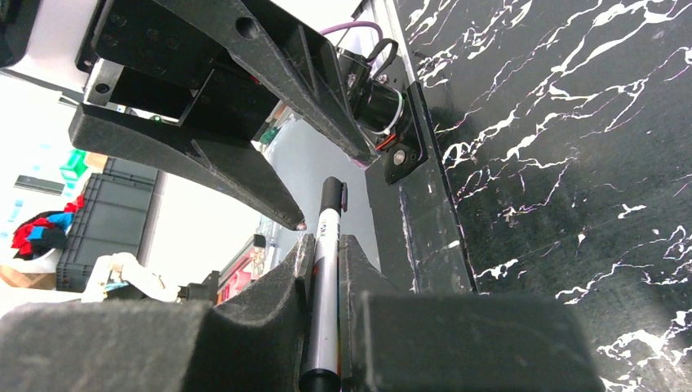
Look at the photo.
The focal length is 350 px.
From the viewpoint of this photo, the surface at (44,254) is 177.1 centimetres away.
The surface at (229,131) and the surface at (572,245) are 25.3 centimetres apart.
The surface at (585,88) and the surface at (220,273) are 94.0 centimetres apart.
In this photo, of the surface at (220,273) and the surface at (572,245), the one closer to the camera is the surface at (572,245).
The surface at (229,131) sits 21.6 centimetres from the camera.
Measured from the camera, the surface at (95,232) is 192.7 centimetres away.
